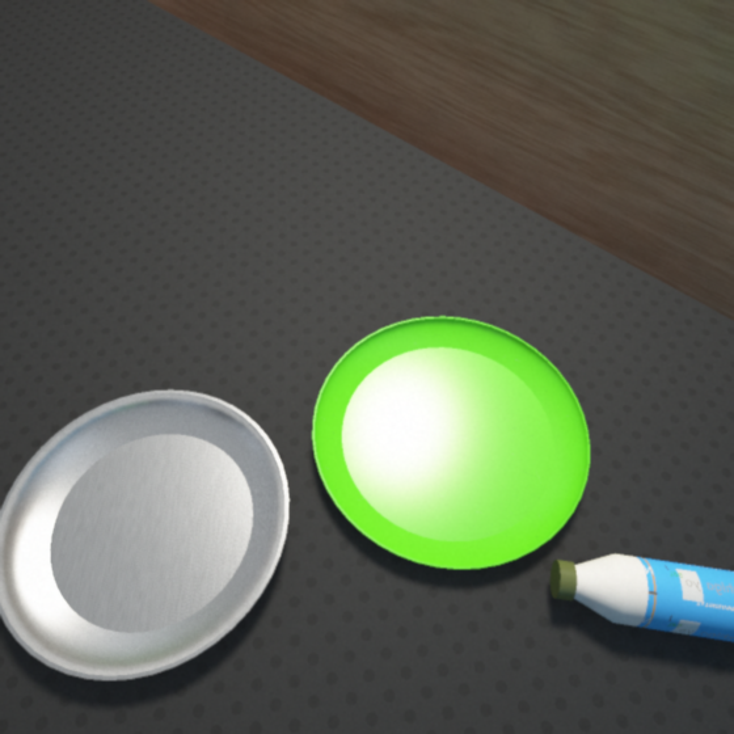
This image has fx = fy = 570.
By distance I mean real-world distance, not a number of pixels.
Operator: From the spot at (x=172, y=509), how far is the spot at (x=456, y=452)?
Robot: 27.0 centimetres
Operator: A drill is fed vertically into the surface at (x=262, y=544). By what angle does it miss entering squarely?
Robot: 26°
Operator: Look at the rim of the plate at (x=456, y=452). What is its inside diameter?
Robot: 26.0 centimetres
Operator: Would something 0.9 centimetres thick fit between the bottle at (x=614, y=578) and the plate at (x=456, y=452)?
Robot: yes
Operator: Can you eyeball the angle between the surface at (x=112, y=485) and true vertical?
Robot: 90°
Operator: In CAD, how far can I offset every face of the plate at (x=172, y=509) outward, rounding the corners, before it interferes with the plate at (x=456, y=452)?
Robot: 3.1 centimetres
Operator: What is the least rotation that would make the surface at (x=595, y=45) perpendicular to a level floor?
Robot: 0°
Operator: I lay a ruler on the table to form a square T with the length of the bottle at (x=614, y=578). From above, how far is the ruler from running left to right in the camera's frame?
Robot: 82°
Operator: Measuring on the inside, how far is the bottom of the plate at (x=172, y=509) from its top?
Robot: 2.5 centimetres
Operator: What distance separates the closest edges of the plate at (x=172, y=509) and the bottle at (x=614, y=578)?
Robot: 22.6 centimetres
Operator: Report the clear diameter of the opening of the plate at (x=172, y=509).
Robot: 24.3 centimetres
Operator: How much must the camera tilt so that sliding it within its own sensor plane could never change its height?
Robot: 32°
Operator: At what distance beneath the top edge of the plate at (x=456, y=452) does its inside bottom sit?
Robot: 1.9 centimetres
